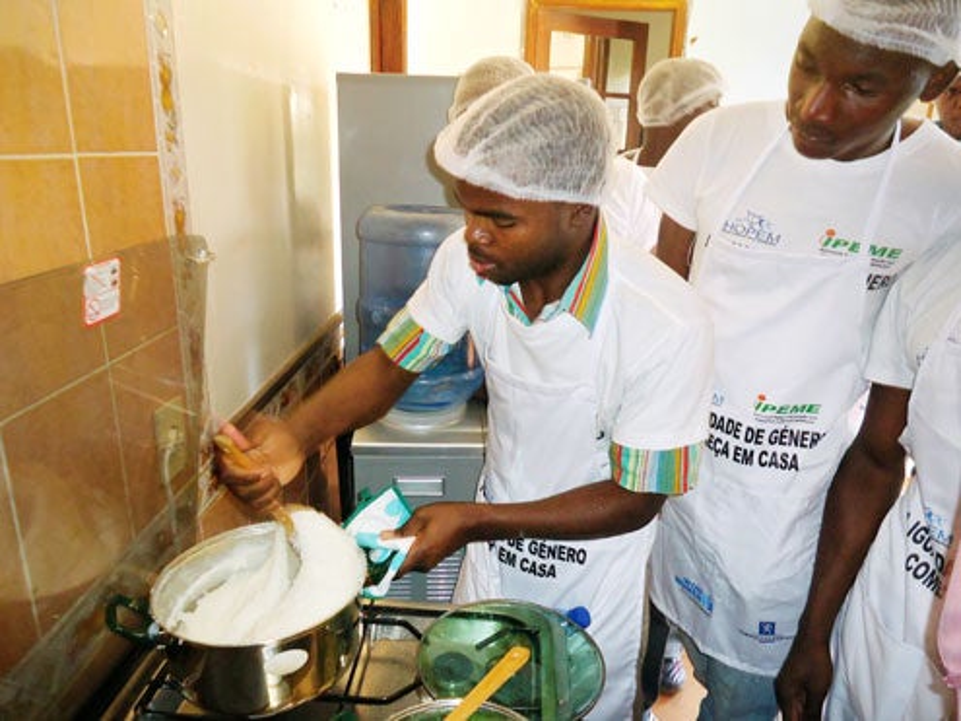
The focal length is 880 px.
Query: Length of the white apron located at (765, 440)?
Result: Approximately 0.83 m
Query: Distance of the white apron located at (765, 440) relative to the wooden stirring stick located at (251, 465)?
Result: Approximately 0.78 m
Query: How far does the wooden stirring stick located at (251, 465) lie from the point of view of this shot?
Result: Approximately 1.21 m
